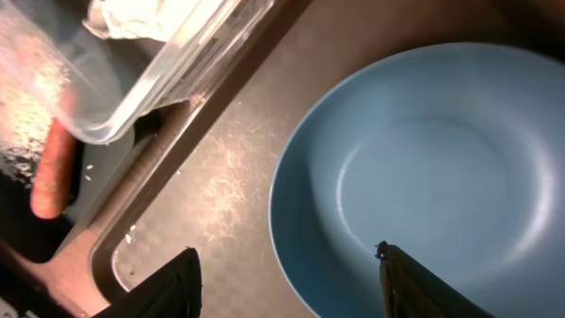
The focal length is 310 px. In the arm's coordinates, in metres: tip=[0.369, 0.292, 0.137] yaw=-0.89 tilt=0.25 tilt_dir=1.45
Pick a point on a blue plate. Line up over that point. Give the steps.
Blue plate: pixel (434, 161)
Where the gripper would land: (317, 165)
Offset right in the picture ≈ 0.081 m
Offset up in the picture ≈ 0.005 m
Picture right, in the arm's axes = (cos(yaw), sin(yaw)) = (cos(-0.89), sin(-0.89)) = (0.629, -0.777)
Picture up, in the arm's axes = (-sin(yaw), cos(yaw)) = (0.777, 0.629)
Move = offset right · picture right + offset up · picture up = 0.081 · (0.629, -0.777) + 0.005 · (0.777, 0.629) = (0.055, -0.060) m
New position = tip + move = (0.369, 0.292) + (0.055, -0.060) = (0.424, 0.232) m
Distance to move = √(0.055² + (-0.060)²) = 0.081 m
Lined up before the move (within 0.02 m)? 0.081 ≥ 0.02, so no
